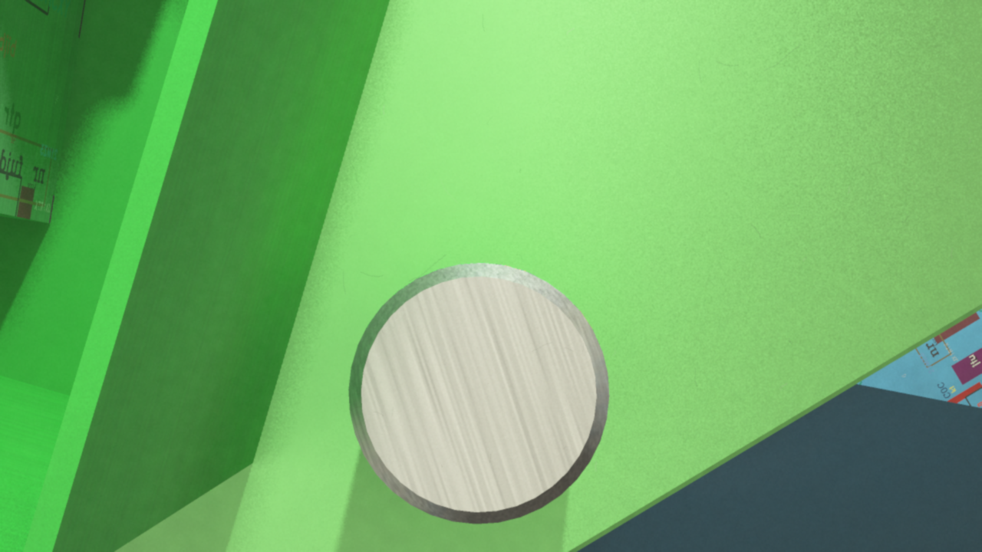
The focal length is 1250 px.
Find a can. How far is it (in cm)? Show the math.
Position in the image: (479, 393)
Edge pixels: (362, 335), (594, 451)
Apparent size = sqrt((594 - 362)^2 + (451 - 335)^2) = 259 px
Physical size: about 7.3 cm
Depth = focal length * physical size / apparent size = 1250 * 7.3 / 259 = 35.2 cm
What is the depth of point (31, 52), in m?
0.418
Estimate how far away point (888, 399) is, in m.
1.159
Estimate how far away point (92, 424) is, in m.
0.242
